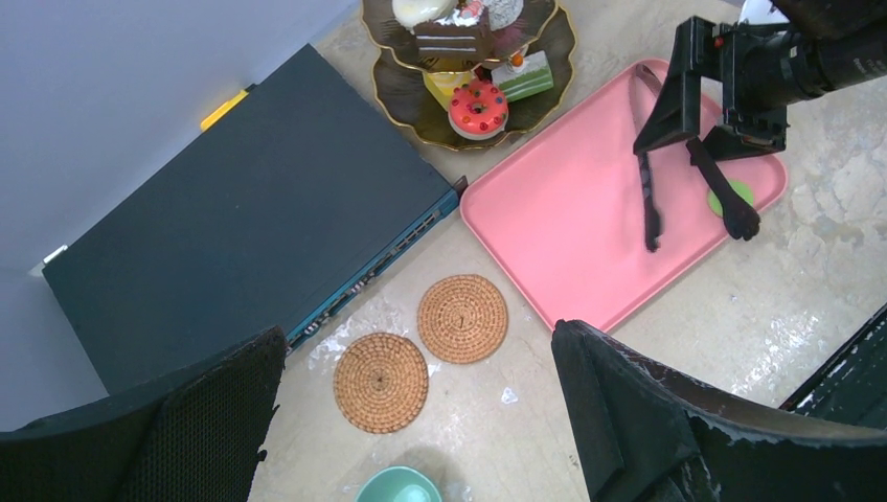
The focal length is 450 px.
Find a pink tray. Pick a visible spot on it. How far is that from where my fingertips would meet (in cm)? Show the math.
Where the fingertips would meet: pixel (426, 331), depth: about 14.8 cm
Pink tray: pixel (552, 209), depth: about 51.0 cm
Forward = object depth - fingertip depth = 51.0 - 14.8 = 36.2 cm
Right of the fingertips: about 12.4 cm
Down from the fingertips: about -7.7 cm
Straight-line distance = sqrt(forward^2 + right^2 + down^2) = sqrt(36.2^2 + 12.4^2 + (-7.7)^2) = 39.0 cm
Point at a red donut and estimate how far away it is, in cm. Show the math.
Position in the image: (478, 104)
Edges: (478, 80), (478, 139)
Apparent size = 139 - 80 = 59 px
True size: about 7.0 cm
Distance from the camera = focal length * true size / apparent size = 450 * 7.0 / 59 = 53.4 cm
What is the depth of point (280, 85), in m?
0.564
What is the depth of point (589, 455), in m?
0.117
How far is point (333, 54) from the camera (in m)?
0.609
